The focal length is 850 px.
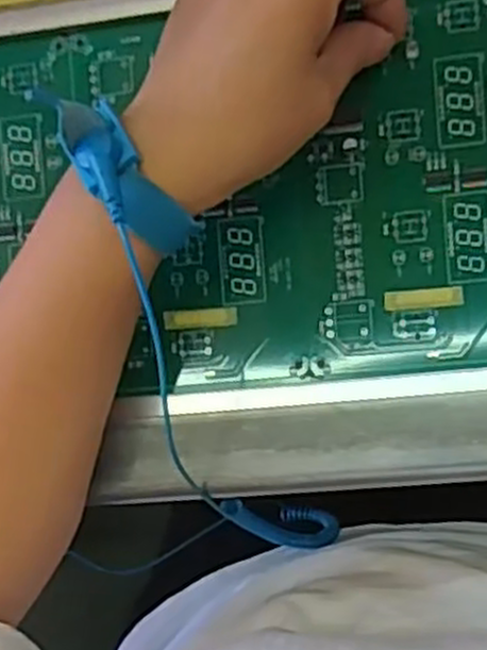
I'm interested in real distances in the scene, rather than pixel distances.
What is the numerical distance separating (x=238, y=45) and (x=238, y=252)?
0.10 meters

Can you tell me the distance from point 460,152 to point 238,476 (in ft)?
0.57

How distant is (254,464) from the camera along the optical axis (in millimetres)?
379

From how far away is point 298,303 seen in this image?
1.293ft

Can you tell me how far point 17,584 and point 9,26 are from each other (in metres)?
0.26

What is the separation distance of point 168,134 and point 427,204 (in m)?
0.12

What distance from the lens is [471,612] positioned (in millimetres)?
386

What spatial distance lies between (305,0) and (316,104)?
3.8cm

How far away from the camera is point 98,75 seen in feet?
1.41

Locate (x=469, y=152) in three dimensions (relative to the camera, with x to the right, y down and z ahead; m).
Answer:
(0.101, -0.074, 0.389)

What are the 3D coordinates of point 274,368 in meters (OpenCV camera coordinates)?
(0.015, 0.021, 0.390)

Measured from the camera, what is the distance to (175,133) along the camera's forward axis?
1.094 feet

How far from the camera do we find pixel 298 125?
34.8 cm

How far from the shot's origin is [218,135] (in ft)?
1.09

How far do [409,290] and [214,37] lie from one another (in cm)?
13.2

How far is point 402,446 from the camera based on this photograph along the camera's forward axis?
1.197 feet

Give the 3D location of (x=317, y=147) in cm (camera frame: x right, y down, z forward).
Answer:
(3.5, -7.8, 40.4)

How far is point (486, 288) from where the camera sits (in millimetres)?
378
